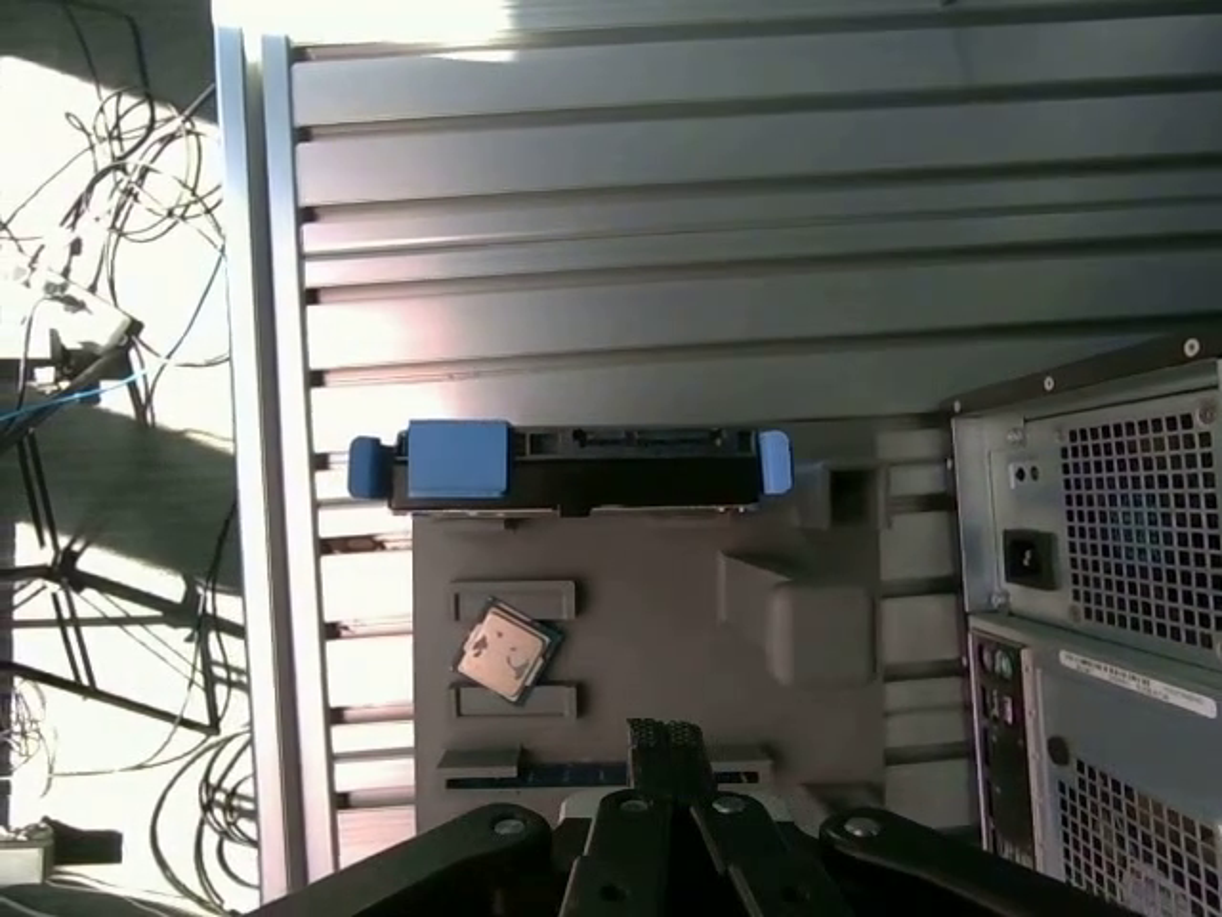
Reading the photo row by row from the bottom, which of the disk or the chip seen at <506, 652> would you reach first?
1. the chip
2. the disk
1. the chip
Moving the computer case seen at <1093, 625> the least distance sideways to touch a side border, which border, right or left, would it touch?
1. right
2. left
1. right
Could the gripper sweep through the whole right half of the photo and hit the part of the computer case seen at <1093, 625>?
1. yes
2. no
1. yes
